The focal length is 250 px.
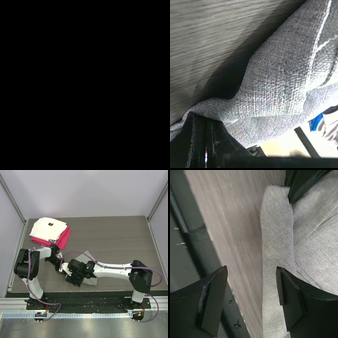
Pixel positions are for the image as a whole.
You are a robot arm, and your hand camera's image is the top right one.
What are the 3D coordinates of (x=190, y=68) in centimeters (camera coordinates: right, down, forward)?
(-2.2, -0.6, 8.8)

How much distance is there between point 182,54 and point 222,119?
0.054m

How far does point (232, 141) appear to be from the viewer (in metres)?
0.094

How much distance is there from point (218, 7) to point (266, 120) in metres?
0.115

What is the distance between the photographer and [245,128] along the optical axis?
0.163m

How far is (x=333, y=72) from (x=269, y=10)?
0.036 metres

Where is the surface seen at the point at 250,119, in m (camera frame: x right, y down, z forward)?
(-0.002, 0.023, 0.167)

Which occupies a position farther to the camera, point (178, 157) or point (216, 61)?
point (216, 61)

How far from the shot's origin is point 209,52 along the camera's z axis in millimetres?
85

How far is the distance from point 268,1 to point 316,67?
0.108 feet

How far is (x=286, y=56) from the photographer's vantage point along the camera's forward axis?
92 mm

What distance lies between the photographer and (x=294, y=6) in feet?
0.303

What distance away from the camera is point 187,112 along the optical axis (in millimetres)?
133

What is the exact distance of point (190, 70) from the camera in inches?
3.52

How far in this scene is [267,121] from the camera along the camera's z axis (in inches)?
6.63

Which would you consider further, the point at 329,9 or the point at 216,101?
the point at 216,101

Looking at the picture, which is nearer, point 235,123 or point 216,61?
point 216,61
